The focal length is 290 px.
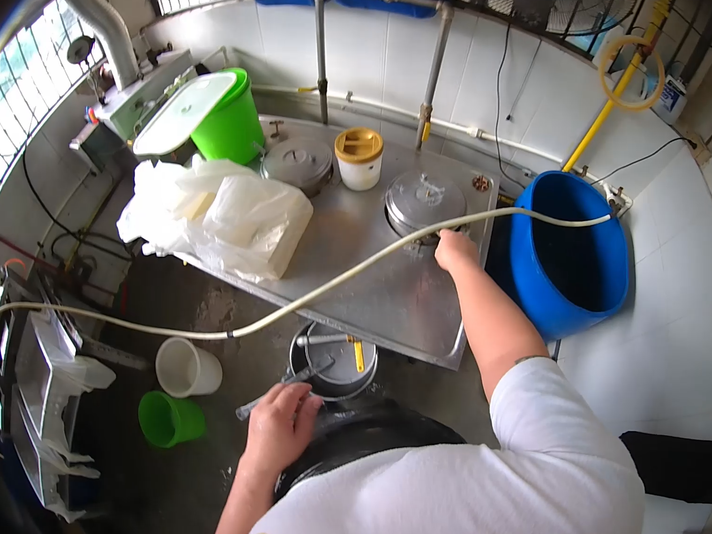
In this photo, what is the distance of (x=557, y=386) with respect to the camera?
238 millimetres

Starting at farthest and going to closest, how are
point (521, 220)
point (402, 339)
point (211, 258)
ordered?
point (521, 220) → point (402, 339) → point (211, 258)

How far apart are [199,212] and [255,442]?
718 millimetres

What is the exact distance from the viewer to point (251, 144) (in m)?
0.863

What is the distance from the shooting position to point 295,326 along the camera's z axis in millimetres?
1532

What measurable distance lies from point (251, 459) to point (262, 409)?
78 mm

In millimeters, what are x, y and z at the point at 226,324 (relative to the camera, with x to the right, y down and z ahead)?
(-784, 340, 1594)

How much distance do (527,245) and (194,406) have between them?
1682 millimetres

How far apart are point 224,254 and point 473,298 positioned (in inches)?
22.24

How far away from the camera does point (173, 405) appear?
1133mm

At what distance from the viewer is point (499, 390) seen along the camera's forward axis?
0.951ft

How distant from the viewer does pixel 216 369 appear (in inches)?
53.05

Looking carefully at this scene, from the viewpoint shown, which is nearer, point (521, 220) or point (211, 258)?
point (211, 258)

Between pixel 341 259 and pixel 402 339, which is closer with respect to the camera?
pixel 402 339

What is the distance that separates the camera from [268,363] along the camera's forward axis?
1526 mm

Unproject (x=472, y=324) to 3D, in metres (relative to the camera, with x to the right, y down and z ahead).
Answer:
(0.187, 0.093, 0.432)

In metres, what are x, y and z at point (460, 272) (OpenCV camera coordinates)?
(0.201, 0.011, 0.533)

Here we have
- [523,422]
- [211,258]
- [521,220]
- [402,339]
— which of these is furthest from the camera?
[521,220]

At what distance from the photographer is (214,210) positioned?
697 mm

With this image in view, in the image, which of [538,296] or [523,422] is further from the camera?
[538,296]

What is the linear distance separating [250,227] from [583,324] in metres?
1.114

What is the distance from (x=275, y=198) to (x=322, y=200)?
19.4 cm

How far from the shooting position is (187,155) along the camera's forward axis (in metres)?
1.159
